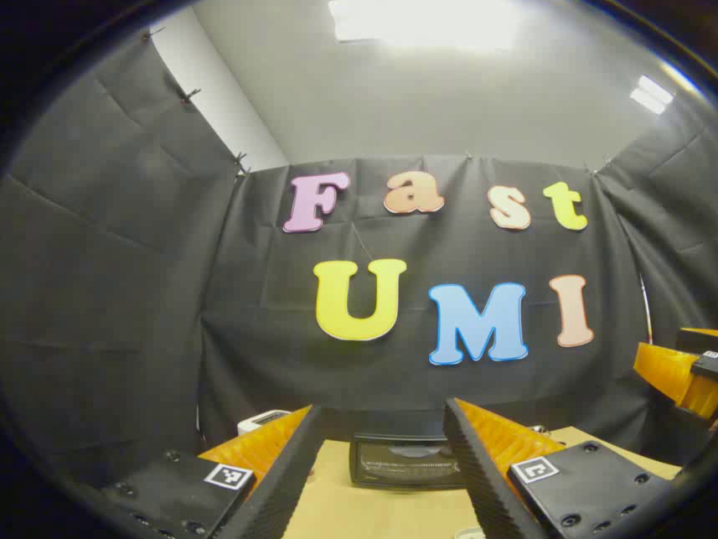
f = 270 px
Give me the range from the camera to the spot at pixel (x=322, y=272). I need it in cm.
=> 103.2 cm
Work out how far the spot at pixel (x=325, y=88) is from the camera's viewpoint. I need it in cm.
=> 194.5 cm
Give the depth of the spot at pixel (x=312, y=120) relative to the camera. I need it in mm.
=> 2330 mm
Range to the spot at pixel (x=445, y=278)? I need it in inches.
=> 36.8 in
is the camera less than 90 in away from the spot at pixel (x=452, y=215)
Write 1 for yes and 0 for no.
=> 1
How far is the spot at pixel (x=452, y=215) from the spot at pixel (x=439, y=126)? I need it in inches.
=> 71.2 in
